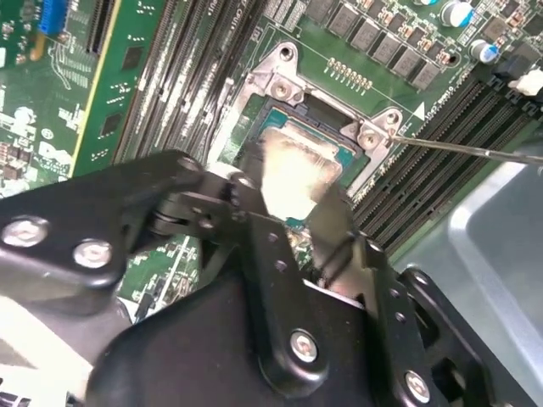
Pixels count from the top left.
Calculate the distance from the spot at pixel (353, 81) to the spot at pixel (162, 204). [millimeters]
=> ~97 millimeters
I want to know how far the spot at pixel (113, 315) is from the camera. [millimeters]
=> The depth is 63 millimeters.
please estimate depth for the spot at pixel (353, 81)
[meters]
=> Approximately 0.14 meters.
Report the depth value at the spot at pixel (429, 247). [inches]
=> Somewhere near 7 inches.
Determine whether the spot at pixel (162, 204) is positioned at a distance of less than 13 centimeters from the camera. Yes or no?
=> yes
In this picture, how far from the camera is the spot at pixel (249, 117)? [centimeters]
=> Estimated at 15 centimeters.
